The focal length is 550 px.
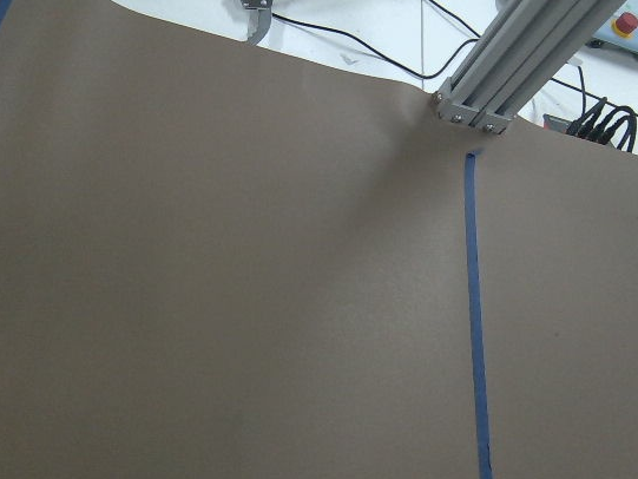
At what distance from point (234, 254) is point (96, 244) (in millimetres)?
92

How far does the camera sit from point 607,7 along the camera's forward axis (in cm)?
38.9

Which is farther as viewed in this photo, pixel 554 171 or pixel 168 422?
pixel 554 171

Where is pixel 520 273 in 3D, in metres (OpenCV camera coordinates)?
(0.167, 0.028, 0.456)

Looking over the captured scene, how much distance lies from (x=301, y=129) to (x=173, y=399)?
0.235 m

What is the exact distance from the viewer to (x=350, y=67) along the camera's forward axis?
0.647 metres

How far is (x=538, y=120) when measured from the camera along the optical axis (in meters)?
0.701

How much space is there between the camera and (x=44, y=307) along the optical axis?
0.338 metres

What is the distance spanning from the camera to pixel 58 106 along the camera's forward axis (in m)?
0.399

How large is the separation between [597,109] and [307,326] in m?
0.422

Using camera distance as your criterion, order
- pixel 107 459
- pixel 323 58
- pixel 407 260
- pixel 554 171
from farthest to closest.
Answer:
pixel 323 58, pixel 554 171, pixel 407 260, pixel 107 459

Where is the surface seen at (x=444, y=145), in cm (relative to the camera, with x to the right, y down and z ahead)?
(11.2, -8.4, 49.2)

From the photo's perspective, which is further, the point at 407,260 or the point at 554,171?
the point at 554,171

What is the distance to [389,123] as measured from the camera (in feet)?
1.591

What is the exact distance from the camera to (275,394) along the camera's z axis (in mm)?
355

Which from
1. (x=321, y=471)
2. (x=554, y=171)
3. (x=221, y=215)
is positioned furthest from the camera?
(x=554, y=171)

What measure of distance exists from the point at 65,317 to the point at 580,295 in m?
0.399

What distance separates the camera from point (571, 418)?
40.8 centimetres

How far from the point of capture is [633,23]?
0.770 meters

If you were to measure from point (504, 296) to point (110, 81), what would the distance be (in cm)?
35.1

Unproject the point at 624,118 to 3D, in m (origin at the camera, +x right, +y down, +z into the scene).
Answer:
(0.358, -0.142, 0.645)

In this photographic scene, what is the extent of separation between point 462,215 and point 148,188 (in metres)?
0.255

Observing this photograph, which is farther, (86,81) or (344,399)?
(86,81)
